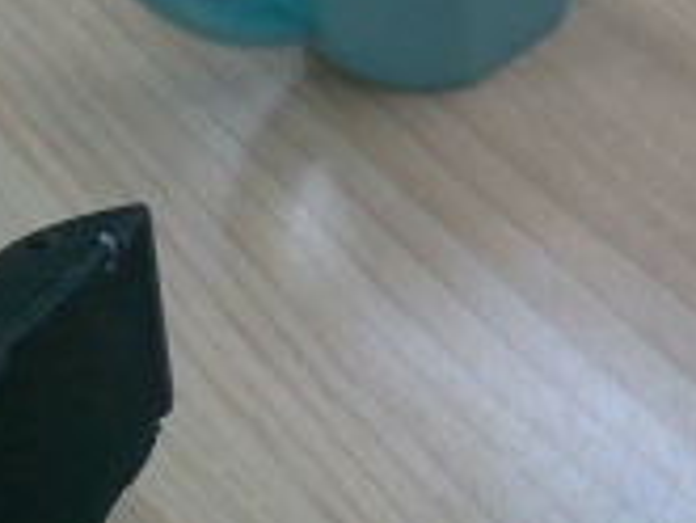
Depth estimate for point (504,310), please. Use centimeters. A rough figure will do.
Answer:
Approx. 18 cm
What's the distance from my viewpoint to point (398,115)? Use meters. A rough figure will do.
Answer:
Approx. 0.21 m
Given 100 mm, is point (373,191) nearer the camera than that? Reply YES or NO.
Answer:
NO
